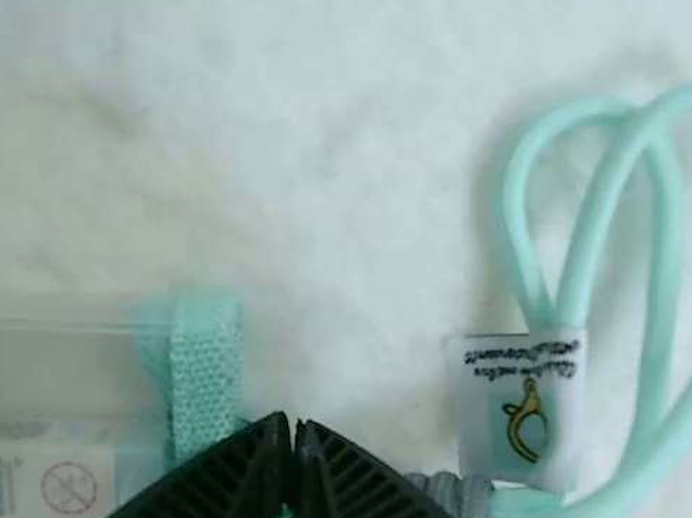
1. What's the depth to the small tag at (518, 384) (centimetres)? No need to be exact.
14
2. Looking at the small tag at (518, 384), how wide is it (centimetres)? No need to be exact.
3
